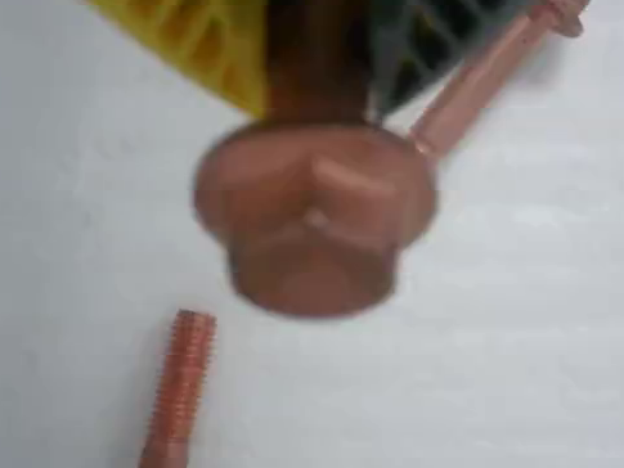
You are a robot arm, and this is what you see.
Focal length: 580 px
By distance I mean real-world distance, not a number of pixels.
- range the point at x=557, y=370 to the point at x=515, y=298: 34 millimeters
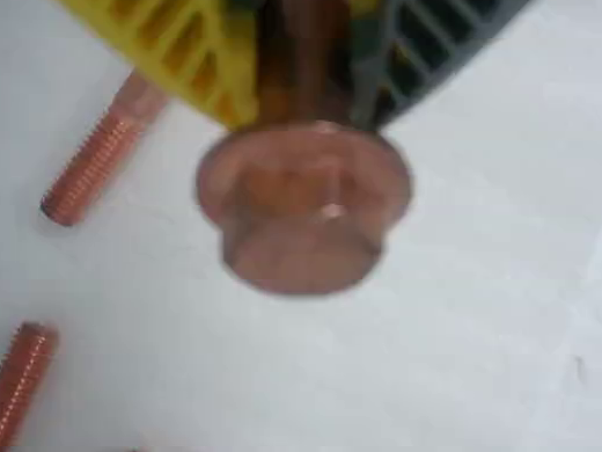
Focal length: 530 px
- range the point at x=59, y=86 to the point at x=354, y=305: 167 millimeters
